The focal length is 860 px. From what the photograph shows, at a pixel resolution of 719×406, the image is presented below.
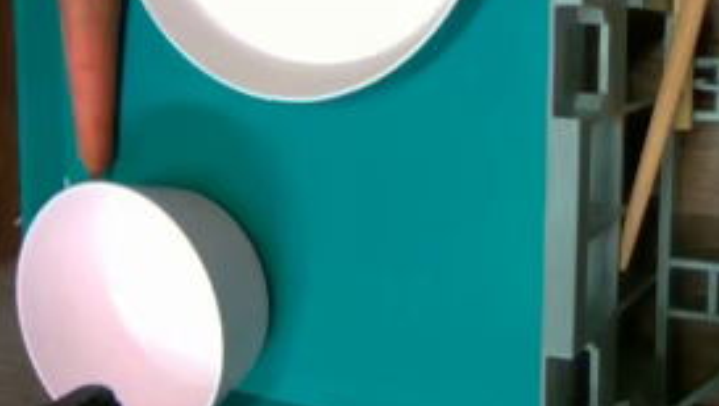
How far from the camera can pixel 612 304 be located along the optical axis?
0.258m

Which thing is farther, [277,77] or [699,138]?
[277,77]

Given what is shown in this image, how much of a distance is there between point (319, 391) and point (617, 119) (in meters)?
0.218

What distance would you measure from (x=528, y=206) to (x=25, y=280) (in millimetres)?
237

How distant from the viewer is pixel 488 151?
341mm

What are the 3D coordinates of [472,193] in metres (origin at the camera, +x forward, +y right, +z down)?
(0.349, 0.047, -0.004)

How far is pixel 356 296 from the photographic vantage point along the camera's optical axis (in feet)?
1.277

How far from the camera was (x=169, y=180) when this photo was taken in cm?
43.6

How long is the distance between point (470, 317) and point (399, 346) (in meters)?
0.038

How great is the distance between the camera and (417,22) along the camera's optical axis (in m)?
0.344

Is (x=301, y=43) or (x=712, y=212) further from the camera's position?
(x=301, y=43)

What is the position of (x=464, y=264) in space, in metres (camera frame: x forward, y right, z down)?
(0.357, 0.045, 0.026)

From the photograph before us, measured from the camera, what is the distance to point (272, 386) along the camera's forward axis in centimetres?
42.4

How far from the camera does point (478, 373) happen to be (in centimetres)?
36.3

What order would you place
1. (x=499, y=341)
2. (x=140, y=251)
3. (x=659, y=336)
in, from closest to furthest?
(x=659, y=336)
(x=499, y=341)
(x=140, y=251)

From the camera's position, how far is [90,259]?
1.445ft

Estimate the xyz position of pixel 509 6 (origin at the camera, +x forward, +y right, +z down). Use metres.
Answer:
(0.324, 0.059, -0.076)

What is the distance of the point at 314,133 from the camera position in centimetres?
38.5

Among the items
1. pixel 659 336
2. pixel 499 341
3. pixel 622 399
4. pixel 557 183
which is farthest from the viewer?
pixel 499 341

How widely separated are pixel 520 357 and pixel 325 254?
9.9cm

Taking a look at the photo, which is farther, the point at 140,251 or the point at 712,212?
the point at 140,251

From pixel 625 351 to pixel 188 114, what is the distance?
237mm

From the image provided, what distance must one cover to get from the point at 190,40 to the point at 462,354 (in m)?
0.181
